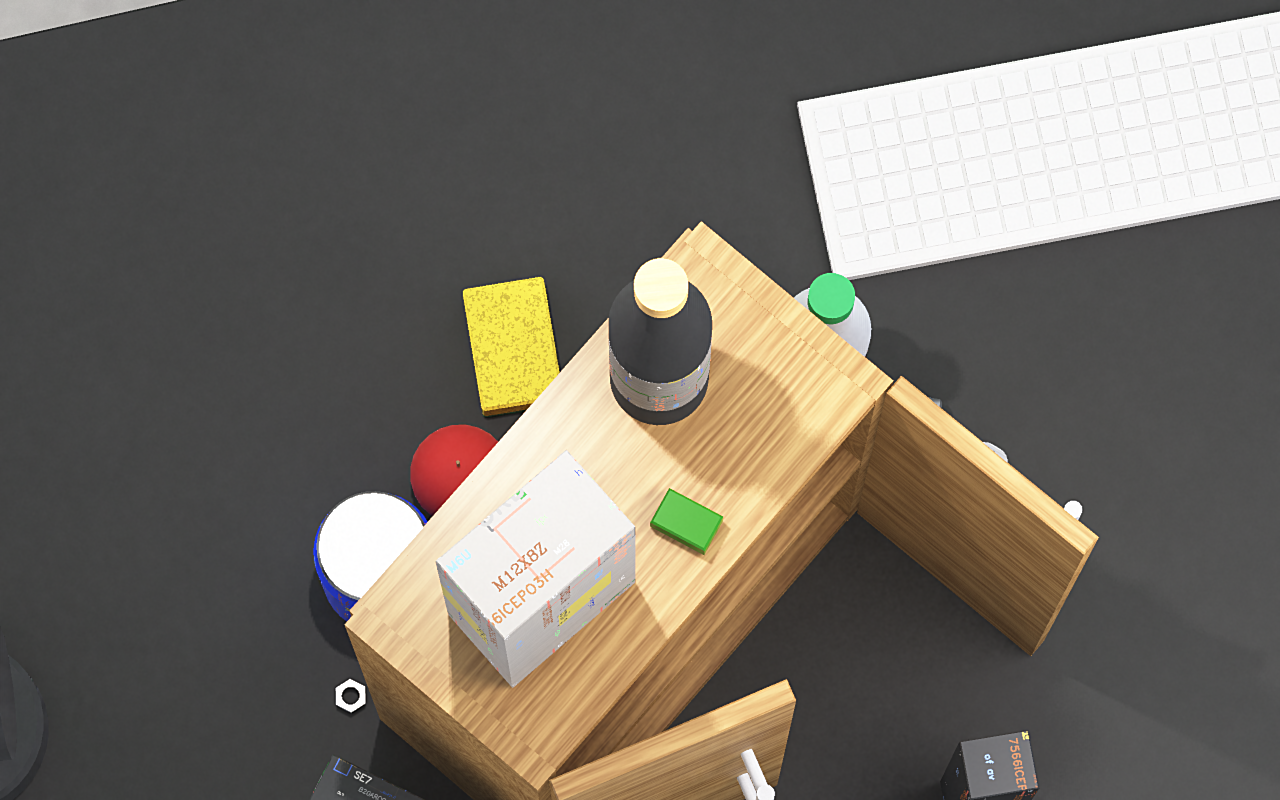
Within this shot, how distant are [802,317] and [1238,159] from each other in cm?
52.6

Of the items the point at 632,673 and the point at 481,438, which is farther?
the point at 481,438

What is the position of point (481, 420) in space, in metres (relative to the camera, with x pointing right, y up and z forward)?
(-0.109, -0.014, 3.135)

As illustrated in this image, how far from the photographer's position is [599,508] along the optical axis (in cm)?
255.3

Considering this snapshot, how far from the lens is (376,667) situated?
2795mm

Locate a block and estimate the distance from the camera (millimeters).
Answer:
(686, 521), 2714 millimeters

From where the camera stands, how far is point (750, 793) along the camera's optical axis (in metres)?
2.94

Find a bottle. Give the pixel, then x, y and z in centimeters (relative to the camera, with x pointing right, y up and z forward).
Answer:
(659, 345), at (1.1, 3.1, 258.3)

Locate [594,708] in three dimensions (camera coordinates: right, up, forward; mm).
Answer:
(-27, -184, 2706)

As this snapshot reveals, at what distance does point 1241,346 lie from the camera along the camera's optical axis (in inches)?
123.87

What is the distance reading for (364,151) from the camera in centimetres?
317.6

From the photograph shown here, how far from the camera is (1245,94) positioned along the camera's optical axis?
3.17m

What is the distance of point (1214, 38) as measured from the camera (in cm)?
317.7

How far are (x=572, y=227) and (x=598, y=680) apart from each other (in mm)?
538

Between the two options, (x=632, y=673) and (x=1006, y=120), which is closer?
(x=632, y=673)

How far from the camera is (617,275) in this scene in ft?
10.36

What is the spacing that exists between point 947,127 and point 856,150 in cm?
6.6

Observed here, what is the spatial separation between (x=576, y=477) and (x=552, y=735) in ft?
0.70
